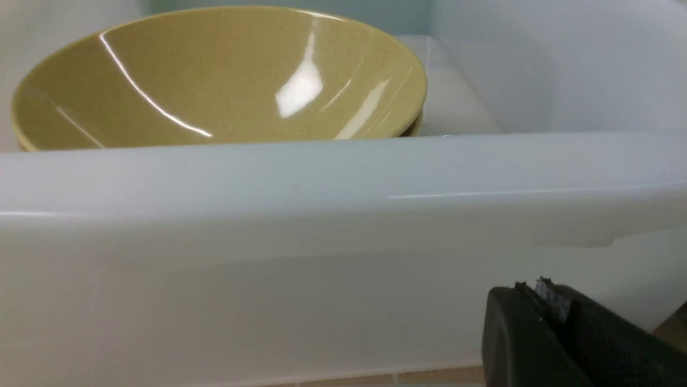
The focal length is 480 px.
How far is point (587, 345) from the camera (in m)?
0.090
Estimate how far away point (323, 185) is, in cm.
12.6
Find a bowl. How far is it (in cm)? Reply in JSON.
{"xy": [223, 74], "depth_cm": 35.2}
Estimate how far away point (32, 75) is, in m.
0.266
